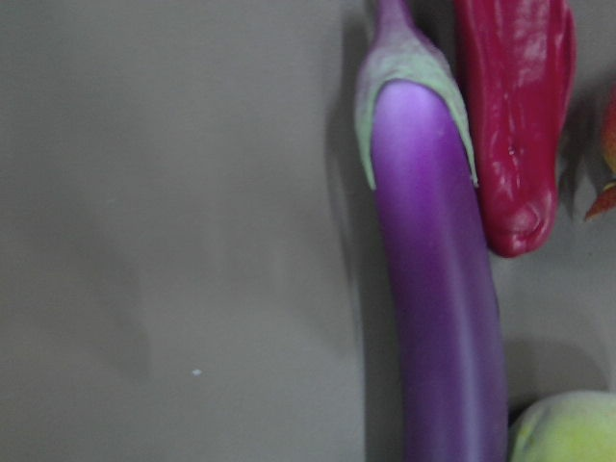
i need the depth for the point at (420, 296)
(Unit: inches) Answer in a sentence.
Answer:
In this image, the depth of the point at (420, 296) is roughly 6.3 in.
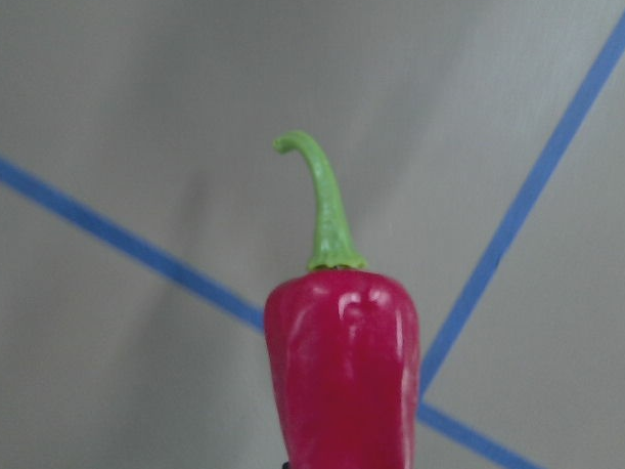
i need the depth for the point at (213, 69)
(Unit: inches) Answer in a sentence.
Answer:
In this image, the depth of the point at (213, 69) is roughly 8.2 in.
